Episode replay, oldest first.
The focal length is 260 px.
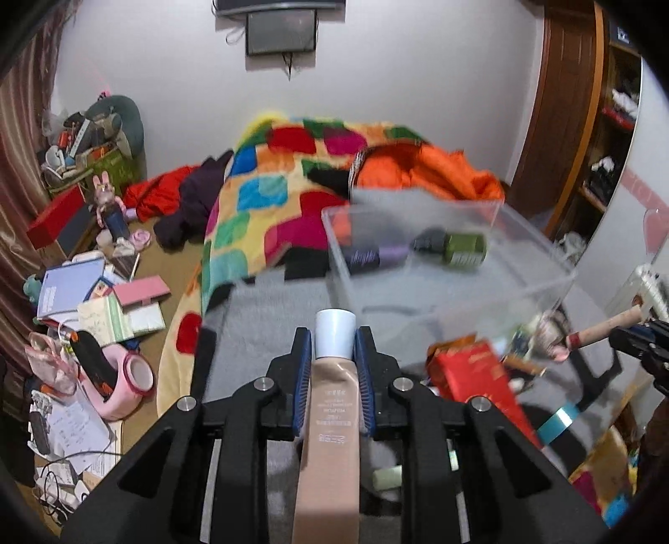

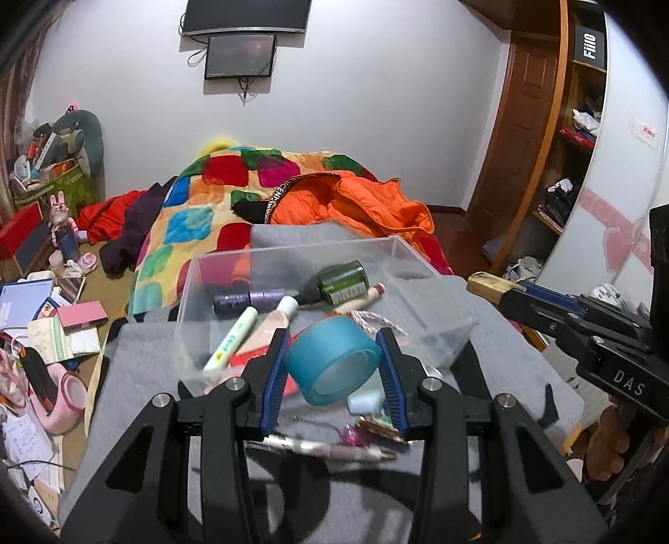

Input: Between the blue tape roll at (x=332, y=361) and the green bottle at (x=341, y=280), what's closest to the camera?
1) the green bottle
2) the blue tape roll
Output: 2)
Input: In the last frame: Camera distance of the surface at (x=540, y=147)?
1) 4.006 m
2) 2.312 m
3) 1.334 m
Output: 3)
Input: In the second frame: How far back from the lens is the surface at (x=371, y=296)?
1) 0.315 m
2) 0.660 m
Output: 1)
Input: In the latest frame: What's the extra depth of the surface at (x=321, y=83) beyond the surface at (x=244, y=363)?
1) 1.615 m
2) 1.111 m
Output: 2)
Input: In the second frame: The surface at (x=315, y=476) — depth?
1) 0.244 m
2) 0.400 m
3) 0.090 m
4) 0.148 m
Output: 4)
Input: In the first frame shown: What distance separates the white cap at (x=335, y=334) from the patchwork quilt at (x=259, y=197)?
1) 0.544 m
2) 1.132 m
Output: 1)
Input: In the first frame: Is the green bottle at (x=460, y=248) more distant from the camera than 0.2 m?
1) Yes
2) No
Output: 1)
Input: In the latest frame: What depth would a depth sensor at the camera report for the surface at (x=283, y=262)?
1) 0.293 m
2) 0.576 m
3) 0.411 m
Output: 1)
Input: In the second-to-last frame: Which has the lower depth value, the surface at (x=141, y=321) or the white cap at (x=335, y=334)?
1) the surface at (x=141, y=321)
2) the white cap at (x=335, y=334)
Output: 2)
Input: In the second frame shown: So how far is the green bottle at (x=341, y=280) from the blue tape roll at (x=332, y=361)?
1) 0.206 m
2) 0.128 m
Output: 1)
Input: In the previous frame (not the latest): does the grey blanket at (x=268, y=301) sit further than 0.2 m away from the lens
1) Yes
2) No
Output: 1)
